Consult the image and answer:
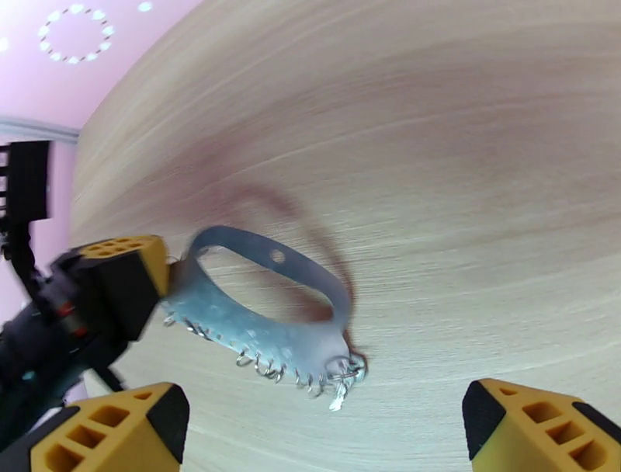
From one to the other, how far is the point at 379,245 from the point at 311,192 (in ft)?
0.223

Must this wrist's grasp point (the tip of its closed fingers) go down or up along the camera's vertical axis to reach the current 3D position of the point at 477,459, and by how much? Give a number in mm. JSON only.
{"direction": "down", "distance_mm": 18}

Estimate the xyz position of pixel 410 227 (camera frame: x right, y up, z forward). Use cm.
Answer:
(5.7, 1.1, 20.9)

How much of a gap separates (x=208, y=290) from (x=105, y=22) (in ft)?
1.705

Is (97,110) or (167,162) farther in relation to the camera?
(97,110)

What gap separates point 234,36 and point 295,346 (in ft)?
1.111

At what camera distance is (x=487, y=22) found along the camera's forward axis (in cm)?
17.6

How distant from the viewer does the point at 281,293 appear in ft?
0.848

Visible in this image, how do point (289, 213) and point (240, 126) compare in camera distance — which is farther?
point (240, 126)

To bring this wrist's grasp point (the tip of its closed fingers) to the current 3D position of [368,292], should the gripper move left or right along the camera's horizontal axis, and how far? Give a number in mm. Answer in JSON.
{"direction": "right", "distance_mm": 29}

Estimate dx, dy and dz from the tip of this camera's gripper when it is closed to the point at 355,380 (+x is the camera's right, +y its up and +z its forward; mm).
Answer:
(22, -50, 133)

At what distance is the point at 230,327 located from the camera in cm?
22.4

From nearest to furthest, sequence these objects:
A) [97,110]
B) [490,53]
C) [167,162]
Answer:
[490,53] → [167,162] → [97,110]

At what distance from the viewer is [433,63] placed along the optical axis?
200mm

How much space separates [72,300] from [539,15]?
1.168ft

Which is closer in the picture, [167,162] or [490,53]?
[490,53]

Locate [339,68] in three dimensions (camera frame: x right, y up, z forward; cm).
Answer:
(1.4, 14.5, 24.0)

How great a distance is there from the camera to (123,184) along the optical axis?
1.386ft

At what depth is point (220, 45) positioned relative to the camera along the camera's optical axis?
0.324 meters

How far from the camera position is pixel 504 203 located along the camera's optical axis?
0.583ft

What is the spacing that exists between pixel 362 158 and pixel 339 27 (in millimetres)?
133

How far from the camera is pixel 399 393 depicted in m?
0.206

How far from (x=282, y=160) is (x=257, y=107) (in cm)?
6.7

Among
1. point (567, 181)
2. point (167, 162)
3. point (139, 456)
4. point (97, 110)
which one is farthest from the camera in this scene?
point (97, 110)

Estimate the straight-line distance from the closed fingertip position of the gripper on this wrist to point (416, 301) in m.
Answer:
0.129

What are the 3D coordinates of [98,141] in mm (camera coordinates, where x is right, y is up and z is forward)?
(-458, 211, 519)

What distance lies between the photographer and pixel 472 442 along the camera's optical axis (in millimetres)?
81
